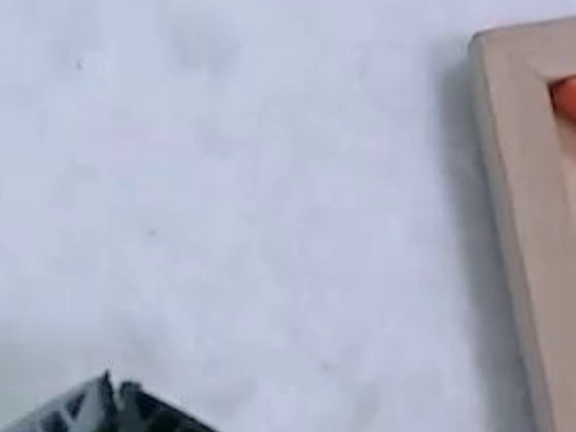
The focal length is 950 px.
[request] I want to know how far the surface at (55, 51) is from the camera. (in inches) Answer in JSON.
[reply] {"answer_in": 6.2}
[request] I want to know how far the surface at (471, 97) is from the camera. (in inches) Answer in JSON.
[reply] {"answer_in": 6.2}
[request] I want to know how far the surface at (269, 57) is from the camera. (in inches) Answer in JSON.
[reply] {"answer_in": 6.3}
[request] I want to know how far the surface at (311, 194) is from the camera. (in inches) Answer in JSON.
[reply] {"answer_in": 6.1}
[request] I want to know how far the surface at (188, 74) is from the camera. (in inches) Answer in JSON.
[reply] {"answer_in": 6.2}
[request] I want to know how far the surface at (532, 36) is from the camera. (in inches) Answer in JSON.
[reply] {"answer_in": 6.1}
